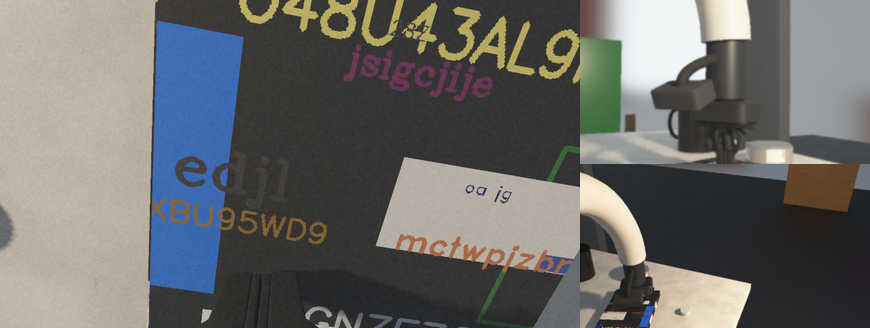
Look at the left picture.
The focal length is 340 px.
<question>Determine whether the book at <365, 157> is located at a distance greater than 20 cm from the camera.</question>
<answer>Nope.</answer>
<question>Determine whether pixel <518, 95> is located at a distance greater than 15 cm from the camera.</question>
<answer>Nope.</answer>
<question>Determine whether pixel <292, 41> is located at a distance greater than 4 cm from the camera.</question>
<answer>Yep.</answer>
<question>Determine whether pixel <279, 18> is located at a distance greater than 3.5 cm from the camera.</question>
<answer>Yep.</answer>
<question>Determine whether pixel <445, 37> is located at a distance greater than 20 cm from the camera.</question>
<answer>Nope.</answer>
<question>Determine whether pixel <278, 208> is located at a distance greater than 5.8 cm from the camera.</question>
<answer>Yep.</answer>
